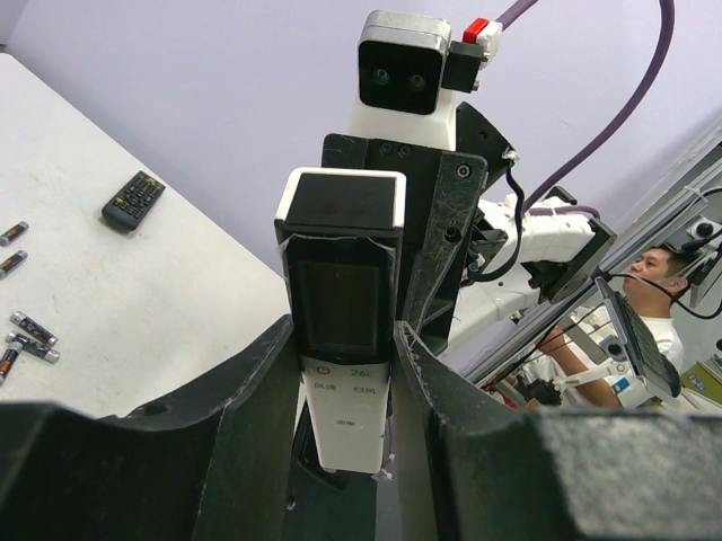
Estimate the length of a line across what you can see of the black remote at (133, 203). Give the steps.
Physical span ≈ 4.7 cm
Endpoints: (118, 192), (146, 213)
Span in pixels = √((146 - 118)² + (213 - 192)²) = 35 px
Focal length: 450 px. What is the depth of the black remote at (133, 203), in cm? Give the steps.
Depth = focal length · physical span / span in pixels = 450 · 4.7 / 35 = 60.4 cm
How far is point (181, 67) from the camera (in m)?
0.748
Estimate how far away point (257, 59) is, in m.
0.736
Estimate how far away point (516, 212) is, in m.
0.395
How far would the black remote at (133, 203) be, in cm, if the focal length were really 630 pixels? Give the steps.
Depth = focal length · physical span / span in pixels = 630 · 4.7 / 35 = 84.6 cm
